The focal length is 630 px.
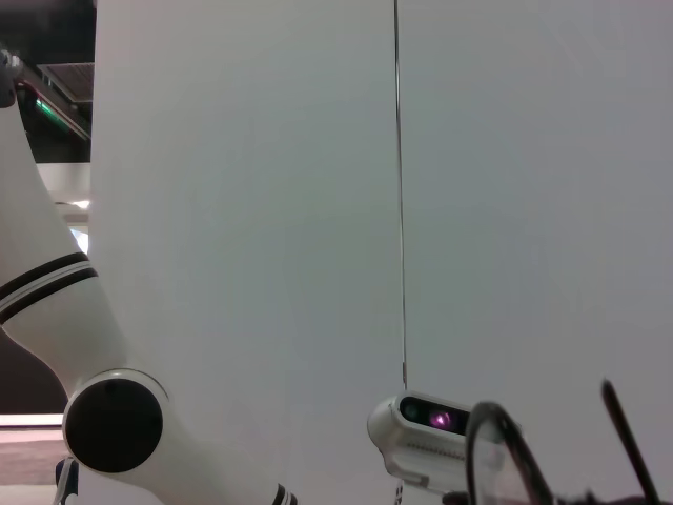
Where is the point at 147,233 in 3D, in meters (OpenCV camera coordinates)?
(-0.230, -0.026, 0.750)

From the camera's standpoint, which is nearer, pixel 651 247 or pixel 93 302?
pixel 93 302

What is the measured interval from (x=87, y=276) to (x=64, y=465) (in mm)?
784

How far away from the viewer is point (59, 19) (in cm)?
361.1

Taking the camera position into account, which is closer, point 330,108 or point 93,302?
point 93,302

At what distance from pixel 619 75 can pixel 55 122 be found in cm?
383.0

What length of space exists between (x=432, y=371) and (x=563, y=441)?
0.16 m

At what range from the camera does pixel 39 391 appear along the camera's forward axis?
4489mm

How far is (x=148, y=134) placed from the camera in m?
0.77

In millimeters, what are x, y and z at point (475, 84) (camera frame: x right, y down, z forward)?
(159, -204, 768)

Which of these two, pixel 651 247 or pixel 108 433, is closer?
pixel 108 433

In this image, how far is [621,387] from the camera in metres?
0.72

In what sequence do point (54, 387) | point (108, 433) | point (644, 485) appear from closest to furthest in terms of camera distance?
point (108, 433) < point (644, 485) < point (54, 387)

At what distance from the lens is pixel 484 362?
72.8 cm

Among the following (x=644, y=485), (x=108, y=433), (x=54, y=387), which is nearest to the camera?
(x=108, y=433)

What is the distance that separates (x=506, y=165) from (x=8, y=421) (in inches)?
180.52

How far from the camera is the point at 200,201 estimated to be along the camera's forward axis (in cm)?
75.4

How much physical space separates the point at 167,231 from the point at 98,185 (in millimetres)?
100

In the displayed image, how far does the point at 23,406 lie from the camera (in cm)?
447.4

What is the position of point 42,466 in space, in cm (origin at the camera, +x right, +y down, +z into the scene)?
(-174.5, 122.8, 372.6)

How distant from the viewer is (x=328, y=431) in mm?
721

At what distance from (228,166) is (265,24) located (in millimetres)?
183

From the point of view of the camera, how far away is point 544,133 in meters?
0.76
